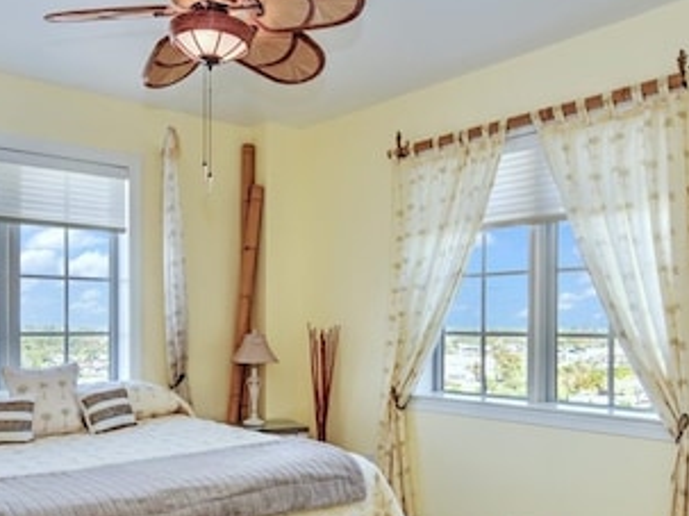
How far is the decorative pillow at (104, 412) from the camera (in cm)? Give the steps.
Endpoints: (81, 416), (132, 403)
Actual size ≈ 27.6 cm
Apparent size = √((132 - 81)² + (416 - 403)²) = 53 px
Focal length ≈ 710 px
Distance from the camera = focal length × actual size / apparent size = 710 × 27.6 / 53 = 369.7 cm
